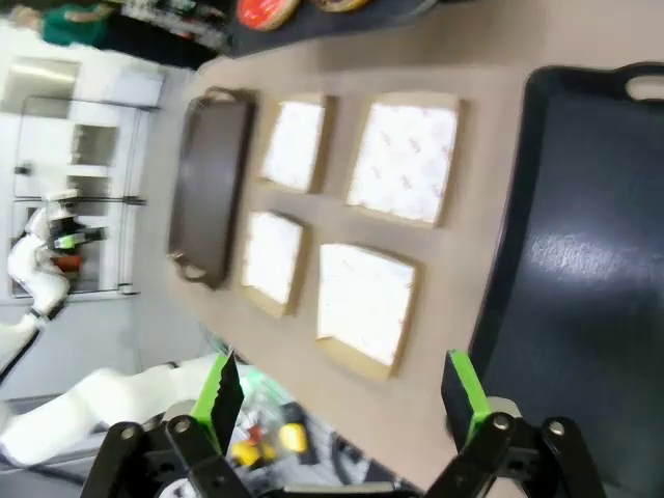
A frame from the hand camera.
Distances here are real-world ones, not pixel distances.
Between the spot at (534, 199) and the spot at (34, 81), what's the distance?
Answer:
Straight line: 431.6 cm.
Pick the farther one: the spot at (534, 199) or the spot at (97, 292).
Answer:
I'd go with the spot at (97, 292).
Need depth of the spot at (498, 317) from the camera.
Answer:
The spot at (498, 317) sits about 34.5 cm away.
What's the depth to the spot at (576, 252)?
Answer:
Around 29.3 cm.
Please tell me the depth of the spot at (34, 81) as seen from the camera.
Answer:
The spot at (34, 81) sits about 262.9 cm away.
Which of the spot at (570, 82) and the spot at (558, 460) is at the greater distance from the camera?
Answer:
The more distant is the spot at (570, 82).
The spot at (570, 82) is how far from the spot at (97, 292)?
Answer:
441.2 cm
